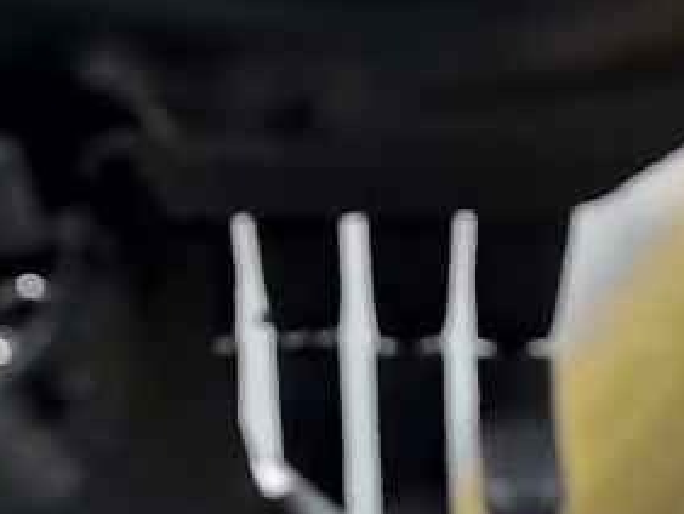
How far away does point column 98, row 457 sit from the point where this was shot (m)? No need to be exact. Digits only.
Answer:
0.06
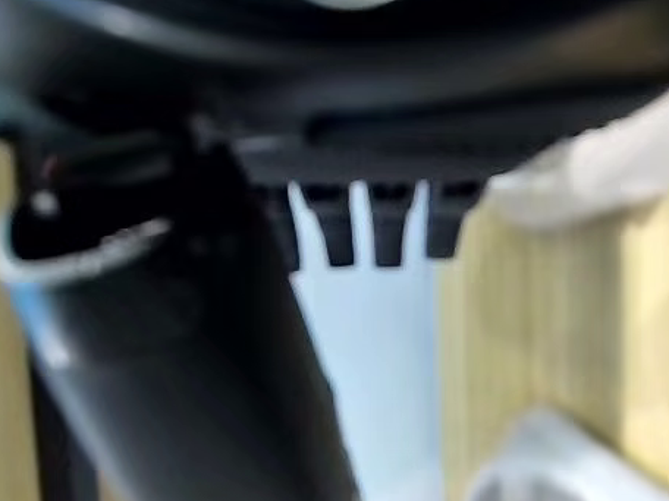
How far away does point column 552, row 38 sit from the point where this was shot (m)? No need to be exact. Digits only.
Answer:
0.05
